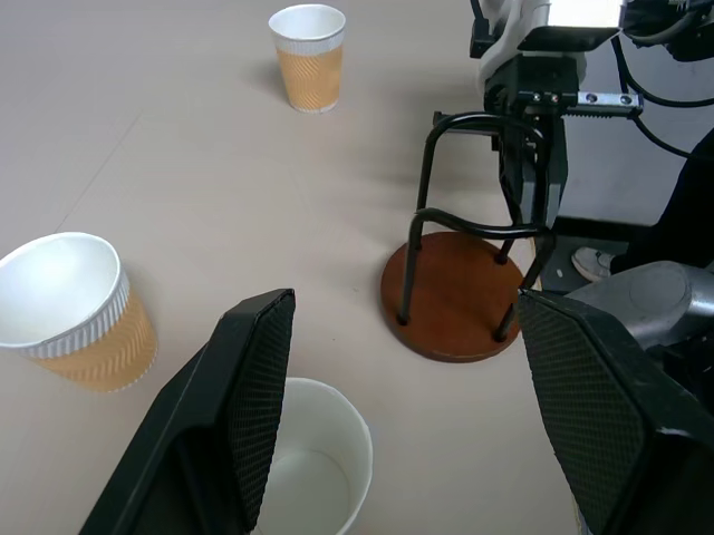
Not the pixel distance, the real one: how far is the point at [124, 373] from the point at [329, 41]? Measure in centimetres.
Roughly 32.4 centimetres.
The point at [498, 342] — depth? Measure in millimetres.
It's about 289 millimetres away.
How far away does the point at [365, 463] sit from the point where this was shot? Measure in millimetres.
182 millimetres.
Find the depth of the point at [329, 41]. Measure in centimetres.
39.9 centimetres, roughly.
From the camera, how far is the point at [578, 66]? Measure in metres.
The depth is 0.232 metres.
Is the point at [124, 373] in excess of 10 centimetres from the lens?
yes
